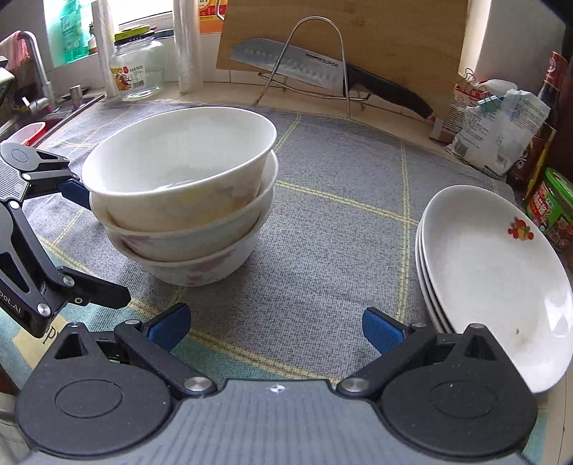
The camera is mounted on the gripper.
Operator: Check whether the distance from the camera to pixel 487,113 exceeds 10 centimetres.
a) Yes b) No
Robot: a
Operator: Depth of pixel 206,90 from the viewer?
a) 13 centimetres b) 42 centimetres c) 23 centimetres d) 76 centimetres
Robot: b
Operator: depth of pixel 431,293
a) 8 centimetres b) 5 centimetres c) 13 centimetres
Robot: c
